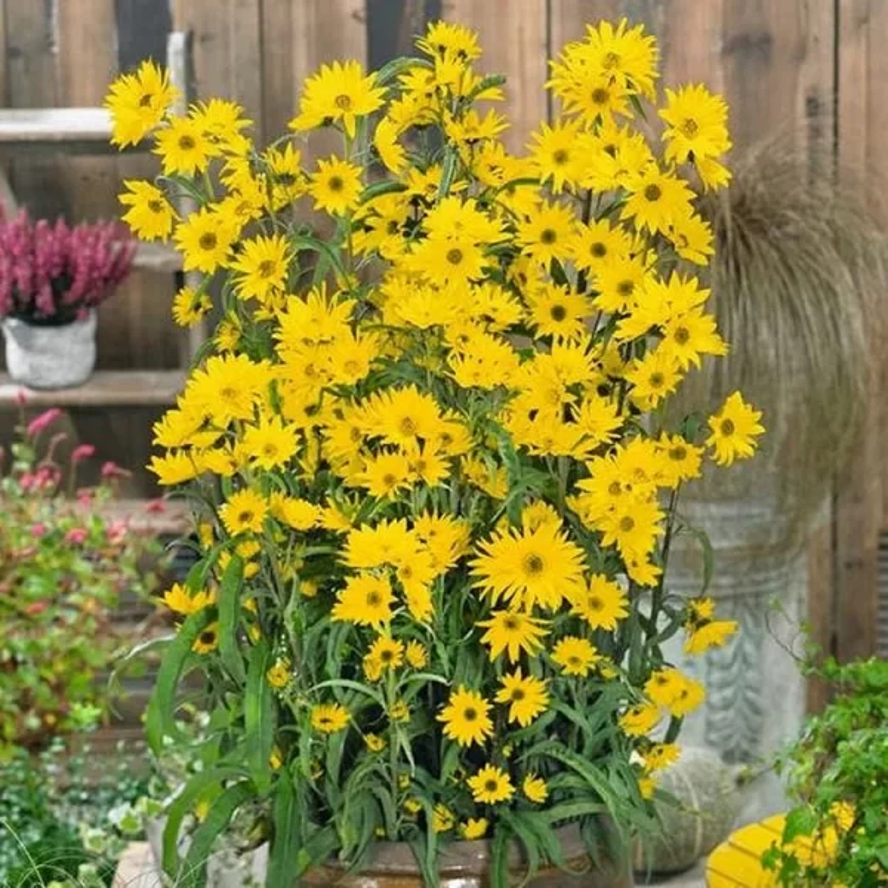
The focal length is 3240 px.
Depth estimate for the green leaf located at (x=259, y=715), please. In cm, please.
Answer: 325.4 cm
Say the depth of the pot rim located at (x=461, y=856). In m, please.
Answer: 3.280 m
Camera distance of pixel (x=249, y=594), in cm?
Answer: 328.0 cm
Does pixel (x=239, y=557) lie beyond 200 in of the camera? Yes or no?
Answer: No
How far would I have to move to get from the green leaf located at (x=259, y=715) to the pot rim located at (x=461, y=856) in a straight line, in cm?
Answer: 25.0 cm
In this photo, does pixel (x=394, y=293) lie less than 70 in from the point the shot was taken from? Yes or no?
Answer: No
